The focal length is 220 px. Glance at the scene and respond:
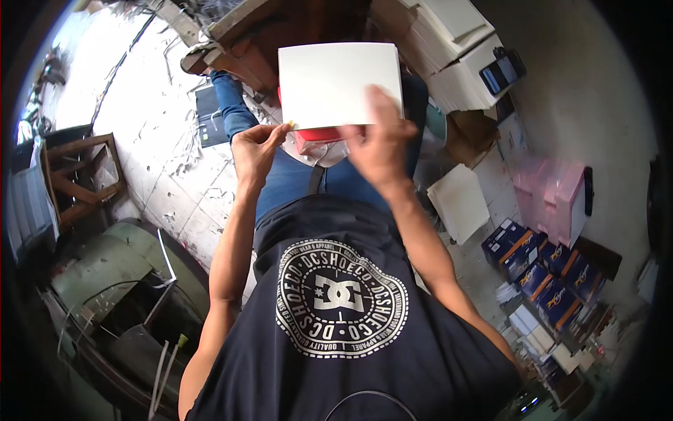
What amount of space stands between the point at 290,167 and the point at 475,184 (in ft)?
2.075

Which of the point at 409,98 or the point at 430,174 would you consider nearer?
the point at 409,98

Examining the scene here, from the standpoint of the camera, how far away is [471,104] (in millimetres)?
503

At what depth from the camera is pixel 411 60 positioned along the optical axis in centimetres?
58.0

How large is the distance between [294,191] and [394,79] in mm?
310

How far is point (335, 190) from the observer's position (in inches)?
18.17

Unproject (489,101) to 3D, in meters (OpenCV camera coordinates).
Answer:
(0.412, -0.289, 0.410)

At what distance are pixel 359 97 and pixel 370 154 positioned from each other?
93 millimetres

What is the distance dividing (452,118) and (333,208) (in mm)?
959

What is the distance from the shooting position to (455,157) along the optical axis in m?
1.011

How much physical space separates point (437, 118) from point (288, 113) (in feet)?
2.222

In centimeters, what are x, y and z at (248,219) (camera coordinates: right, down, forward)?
(-14.6, 1.6, 33.5)

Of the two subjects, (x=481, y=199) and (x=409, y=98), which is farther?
(x=481, y=199)

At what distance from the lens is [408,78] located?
0.454 metres

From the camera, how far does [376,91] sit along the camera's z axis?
0.285 m

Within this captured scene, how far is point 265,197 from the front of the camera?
0.469 metres

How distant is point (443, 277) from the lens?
0.352m

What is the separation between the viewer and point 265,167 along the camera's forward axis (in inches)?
12.71

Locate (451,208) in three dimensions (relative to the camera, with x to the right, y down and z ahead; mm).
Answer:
(399, -4, 671)

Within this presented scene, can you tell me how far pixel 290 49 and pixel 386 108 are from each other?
0.667 feet
